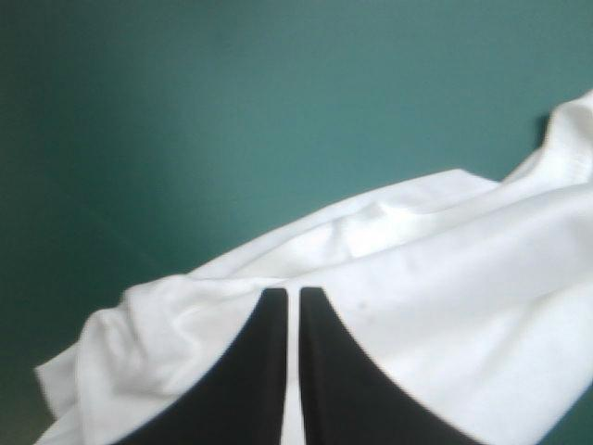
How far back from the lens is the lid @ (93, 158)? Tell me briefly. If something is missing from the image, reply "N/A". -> N/A
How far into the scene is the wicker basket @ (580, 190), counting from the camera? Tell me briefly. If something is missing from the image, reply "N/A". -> N/A
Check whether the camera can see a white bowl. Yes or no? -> no
In this picture, how far from the camera is the spot at pixel (52, 172)? Tell me briefly. -> Looks like 0.220 m.
